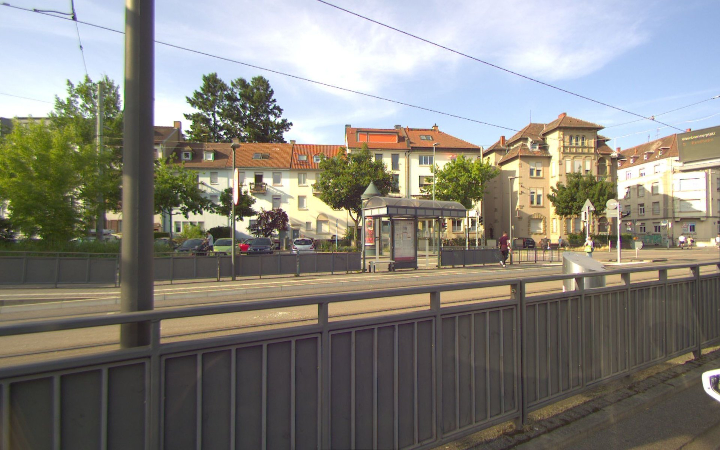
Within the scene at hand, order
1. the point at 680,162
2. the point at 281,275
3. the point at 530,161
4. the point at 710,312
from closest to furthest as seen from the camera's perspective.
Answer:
the point at 710,312 < the point at 680,162 < the point at 281,275 < the point at 530,161

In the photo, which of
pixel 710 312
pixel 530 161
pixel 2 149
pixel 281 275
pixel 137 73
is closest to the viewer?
pixel 137 73

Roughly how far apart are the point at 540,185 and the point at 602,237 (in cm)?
1002

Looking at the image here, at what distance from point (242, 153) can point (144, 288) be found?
42.4 meters

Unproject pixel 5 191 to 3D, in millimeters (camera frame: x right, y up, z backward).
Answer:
(-18515, 1823, -19115)

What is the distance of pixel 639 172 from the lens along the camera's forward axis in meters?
67.8

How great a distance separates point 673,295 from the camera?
3.72 m

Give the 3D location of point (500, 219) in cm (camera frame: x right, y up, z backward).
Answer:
(2089, 112, -5620)

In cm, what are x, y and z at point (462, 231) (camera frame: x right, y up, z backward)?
(1307, -55, -4839)

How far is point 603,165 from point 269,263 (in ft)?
175

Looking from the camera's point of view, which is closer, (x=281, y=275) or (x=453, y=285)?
(x=453, y=285)

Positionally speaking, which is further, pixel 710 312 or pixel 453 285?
pixel 453 285

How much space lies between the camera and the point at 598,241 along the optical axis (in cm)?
4601

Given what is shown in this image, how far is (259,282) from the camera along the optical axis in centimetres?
1077

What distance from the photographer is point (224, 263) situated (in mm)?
12744

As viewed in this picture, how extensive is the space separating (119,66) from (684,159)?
33.4 ft

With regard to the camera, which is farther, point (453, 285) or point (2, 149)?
point (2, 149)

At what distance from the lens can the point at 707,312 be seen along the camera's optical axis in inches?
164

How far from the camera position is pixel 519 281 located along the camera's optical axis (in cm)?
1243

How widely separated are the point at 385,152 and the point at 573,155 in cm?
2567

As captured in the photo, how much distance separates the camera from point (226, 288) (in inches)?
394

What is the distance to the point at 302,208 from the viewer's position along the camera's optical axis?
48.2 m

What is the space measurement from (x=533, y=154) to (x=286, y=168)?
1347 inches
